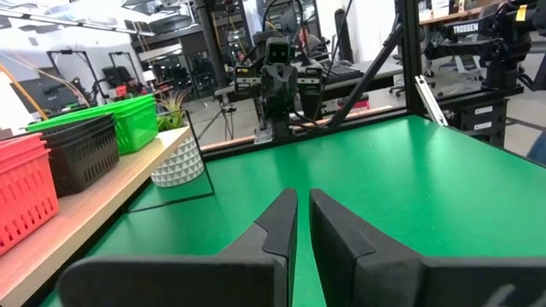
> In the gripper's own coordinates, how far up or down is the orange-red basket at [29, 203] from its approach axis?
The up/down offset of the orange-red basket at [29, 203] from the tool axis, in the end effector's frame, is 0.056 m down.
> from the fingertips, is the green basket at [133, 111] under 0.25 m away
no
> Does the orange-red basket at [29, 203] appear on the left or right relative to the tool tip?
To reach the orange-red basket at [29, 203], the hand has to go left.
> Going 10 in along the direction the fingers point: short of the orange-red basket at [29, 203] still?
no
